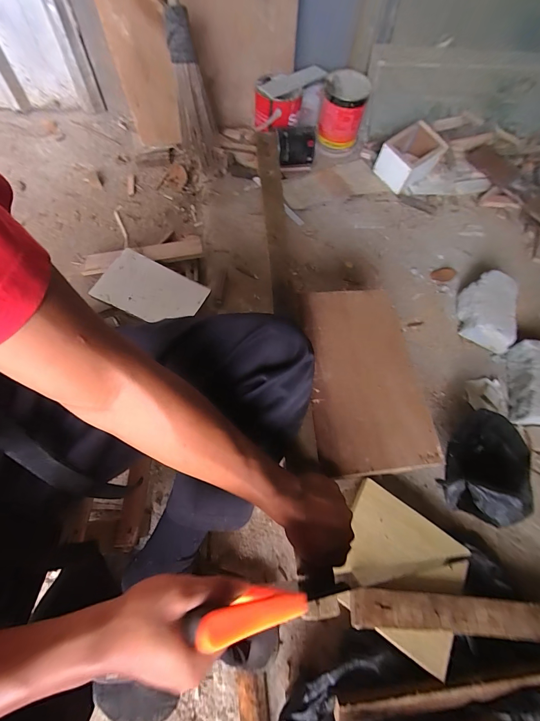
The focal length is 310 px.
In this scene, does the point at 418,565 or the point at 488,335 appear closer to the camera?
the point at 418,565

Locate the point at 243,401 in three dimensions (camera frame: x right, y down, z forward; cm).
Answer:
(-3.0, 4.8, 35.4)

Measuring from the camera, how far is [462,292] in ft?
2.740

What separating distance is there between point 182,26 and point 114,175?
44.6 centimetres

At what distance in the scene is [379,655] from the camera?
1.617 ft

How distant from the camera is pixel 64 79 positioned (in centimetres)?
103.8

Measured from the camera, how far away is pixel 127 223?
37.59 inches

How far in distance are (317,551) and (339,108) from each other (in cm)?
122.7

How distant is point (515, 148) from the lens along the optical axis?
3.750 feet

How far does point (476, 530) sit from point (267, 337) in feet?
2.044

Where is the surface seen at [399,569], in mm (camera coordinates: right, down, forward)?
(220, 357, 525)

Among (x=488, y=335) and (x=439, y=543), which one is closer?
(x=439, y=543)

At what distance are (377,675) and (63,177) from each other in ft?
4.874

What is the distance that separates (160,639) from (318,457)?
259 millimetres

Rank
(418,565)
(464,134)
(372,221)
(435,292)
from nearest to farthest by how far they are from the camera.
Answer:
(418,565) → (435,292) → (372,221) → (464,134)

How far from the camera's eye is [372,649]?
1.634 feet

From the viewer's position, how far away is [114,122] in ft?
3.623

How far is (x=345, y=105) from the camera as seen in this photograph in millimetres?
981

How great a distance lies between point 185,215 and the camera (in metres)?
0.966

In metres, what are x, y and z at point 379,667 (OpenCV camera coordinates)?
(0.172, 0.482, 0.483)

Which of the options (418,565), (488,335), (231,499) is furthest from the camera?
(488,335)

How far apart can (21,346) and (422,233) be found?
107.1 centimetres

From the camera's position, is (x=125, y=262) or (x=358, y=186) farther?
(x=358, y=186)
